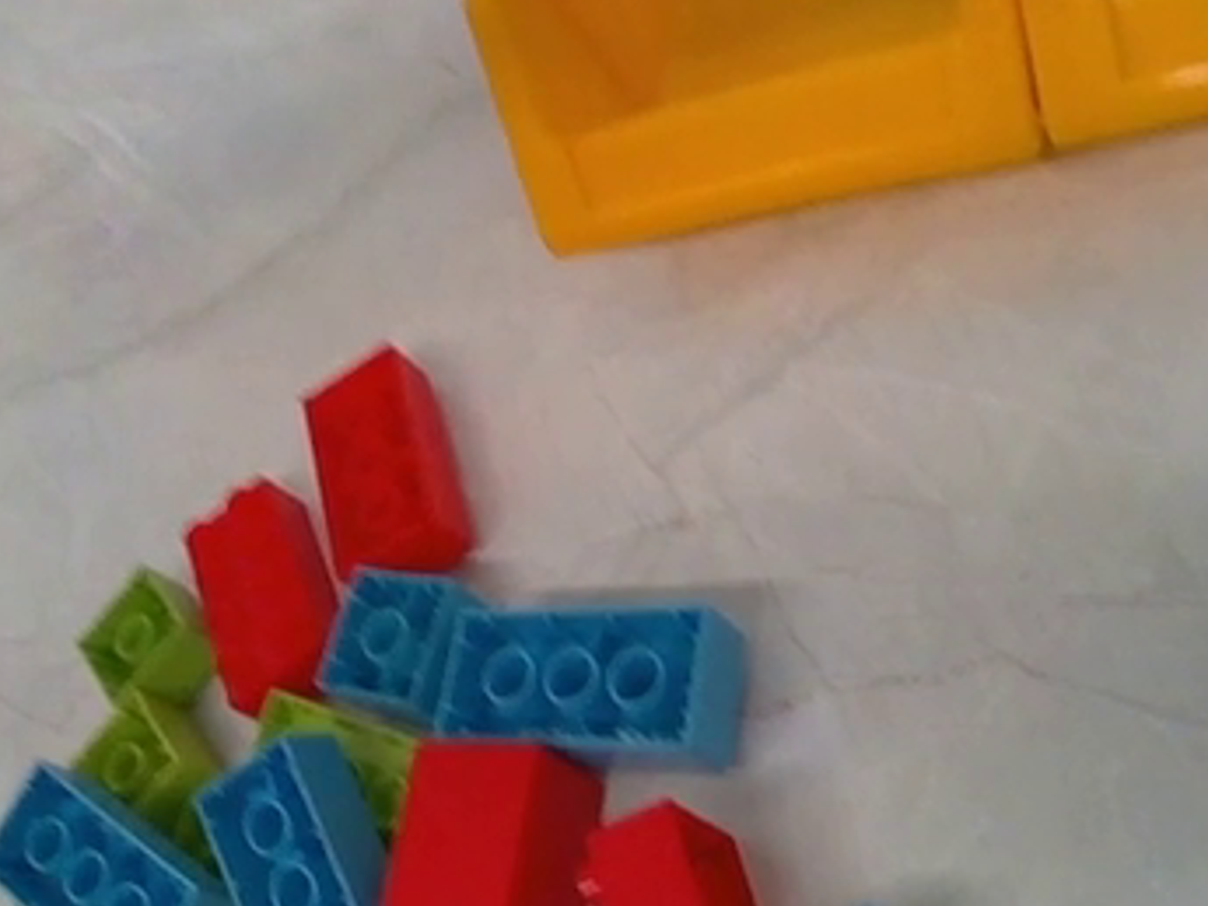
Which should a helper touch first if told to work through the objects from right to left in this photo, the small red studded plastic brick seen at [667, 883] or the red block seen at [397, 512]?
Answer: the small red studded plastic brick
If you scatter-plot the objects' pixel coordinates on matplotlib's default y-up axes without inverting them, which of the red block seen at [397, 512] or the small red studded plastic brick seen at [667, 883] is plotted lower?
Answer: the red block
